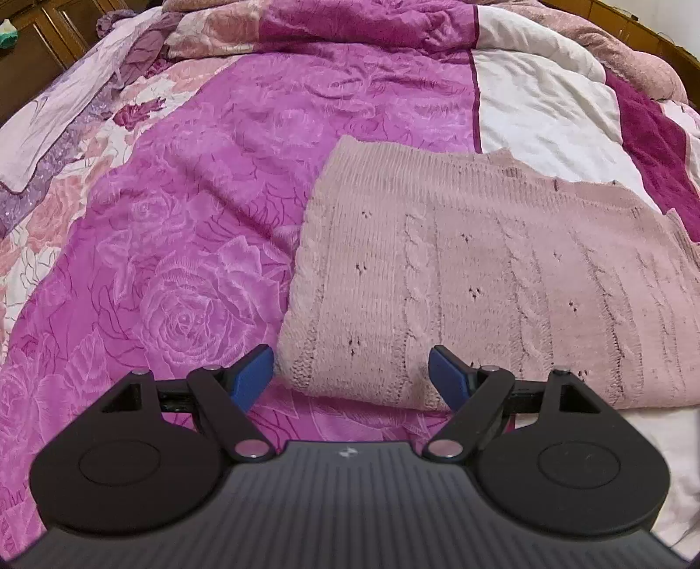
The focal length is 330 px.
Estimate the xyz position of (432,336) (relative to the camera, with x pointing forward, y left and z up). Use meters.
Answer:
(0.186, -0.048, -0.036)

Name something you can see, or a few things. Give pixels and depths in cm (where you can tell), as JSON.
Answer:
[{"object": "magenta rose-print quilt", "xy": [197, 219], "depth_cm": 25.6}, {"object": "pale pink cable-knit sweater", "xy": [481, 280]}]

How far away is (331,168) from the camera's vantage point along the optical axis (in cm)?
26.8

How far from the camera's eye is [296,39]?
18.63 inches

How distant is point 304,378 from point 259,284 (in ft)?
0.273

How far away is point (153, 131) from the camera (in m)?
0.348

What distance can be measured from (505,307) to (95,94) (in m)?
0.699

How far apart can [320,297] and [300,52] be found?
50.9cm

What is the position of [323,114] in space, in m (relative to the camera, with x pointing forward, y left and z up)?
(0.352, 0.031, 0.189)

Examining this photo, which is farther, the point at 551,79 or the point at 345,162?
the point at 551,79

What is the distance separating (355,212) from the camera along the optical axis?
23.5cm

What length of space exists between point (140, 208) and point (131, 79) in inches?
17.91

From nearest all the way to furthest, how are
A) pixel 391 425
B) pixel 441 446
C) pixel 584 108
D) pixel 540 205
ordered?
pixel 441 446, pixel 391 425, pixel 540 205, pixel 584 108

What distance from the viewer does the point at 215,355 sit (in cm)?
18.6

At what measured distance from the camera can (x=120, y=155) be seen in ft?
1.045

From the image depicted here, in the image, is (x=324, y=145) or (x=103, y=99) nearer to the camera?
(x=324, y=145)

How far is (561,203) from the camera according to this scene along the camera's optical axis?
0.886 feet

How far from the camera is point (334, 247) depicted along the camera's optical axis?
21.6cm
